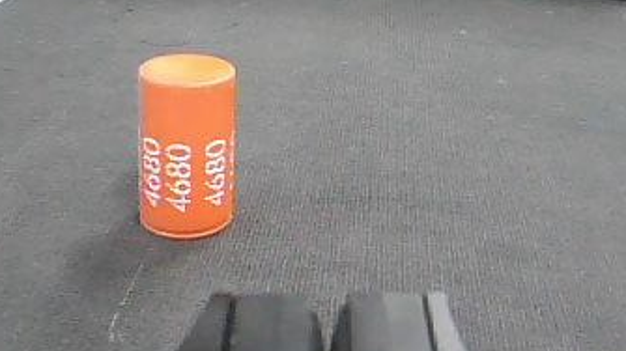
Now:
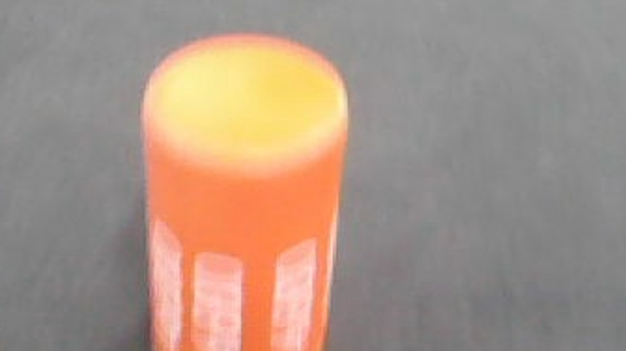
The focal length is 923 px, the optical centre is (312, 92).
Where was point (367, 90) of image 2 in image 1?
[247, 127]
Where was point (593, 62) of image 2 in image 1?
[383, 110]
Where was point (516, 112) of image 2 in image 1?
[337, 132]
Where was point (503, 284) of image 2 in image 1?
[329, 194]
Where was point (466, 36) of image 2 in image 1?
[306, 103]
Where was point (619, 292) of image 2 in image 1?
[393, 194]
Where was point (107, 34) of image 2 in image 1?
[83, 112]
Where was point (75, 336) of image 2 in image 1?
[95, 220]
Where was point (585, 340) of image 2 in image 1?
[374, 210]
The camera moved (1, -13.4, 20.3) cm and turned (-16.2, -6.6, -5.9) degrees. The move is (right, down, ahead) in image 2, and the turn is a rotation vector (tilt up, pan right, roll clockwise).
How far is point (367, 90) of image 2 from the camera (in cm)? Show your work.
Same point in image 1: (247, 127)
Lens distortion: small
Corrected for the turn = (247, 127) rotated by (16.2, 6.6, 5.9) degrees = (364, -140)
Parallax in y = -140 - 90 = -230 px
Pixels from centre = -140 - 92 = -232 px
Depth = (focal length * move down - pixels from centre * move ahead) / parallax = (923 * (-13.4) - (-232) * 20.3) / (-230) = (-12368.2 - (-4709.6)) / (-230) = -7658.6 / (-230) = 33.3 cm
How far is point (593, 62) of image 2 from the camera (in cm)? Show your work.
Same point in image 1: (383, 110)
Lens distortion: small
Corrected for the turn = (383, 110) rotated by (16.2, 6.6, 5.9) degrees = (508, -145)
Parallax in y = -145 - 62 = -207 px
Pixels from centre = -145 - 92 = -237 px
Depth = (focal length * move down - pixels from centre * move ahead) / parallax = (923 * (-13.4) - (-237) * 20.3) / (-207) = (-12368.2 - (-4811.1)) / (-207) = -7557.1 / (-207) = 36.5 cm
